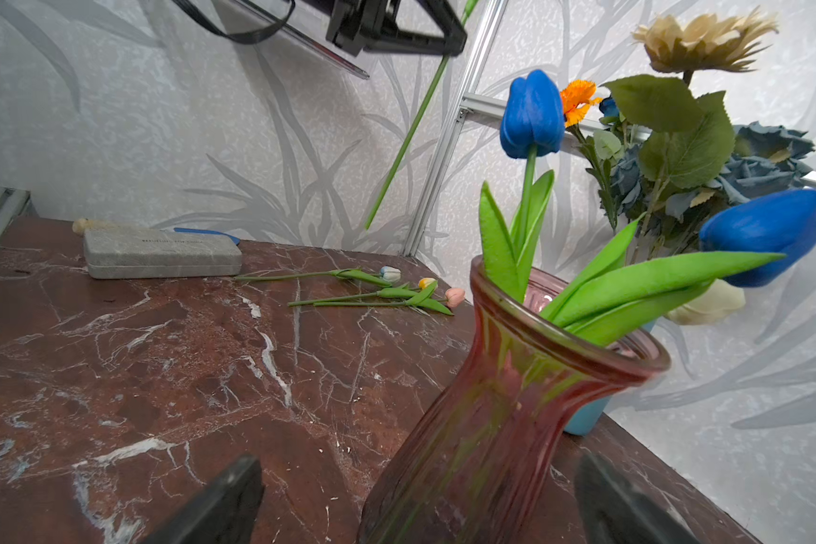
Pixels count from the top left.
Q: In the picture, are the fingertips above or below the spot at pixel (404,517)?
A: The fingertips appear above the spot at pixel (404,517) in the picture.
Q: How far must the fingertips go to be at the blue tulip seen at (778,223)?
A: Looks like 17.8 centimeters.
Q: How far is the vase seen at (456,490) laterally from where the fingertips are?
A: My estimate is 2.4 centimeters to the right.
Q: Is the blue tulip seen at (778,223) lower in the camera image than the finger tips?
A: No.
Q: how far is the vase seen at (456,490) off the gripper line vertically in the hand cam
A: Around 8.1 centimeters down, I think.
